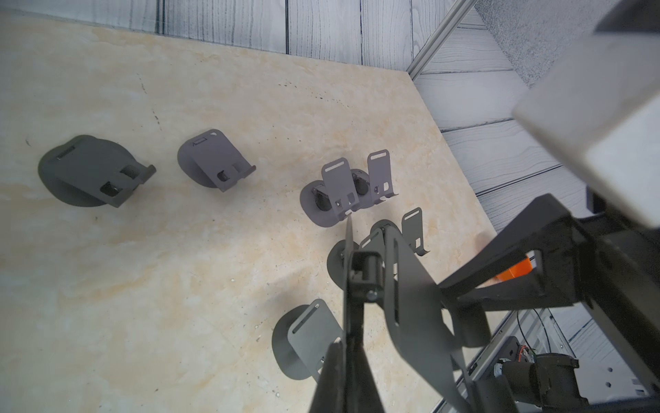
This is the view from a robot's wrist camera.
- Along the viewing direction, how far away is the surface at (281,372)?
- About 0.286 m.
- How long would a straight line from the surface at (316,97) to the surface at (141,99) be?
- About 0.296 m.
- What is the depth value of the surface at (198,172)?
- About 0.321 m.
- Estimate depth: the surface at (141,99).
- About 0.319 m.
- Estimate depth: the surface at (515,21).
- About 0.556 m.
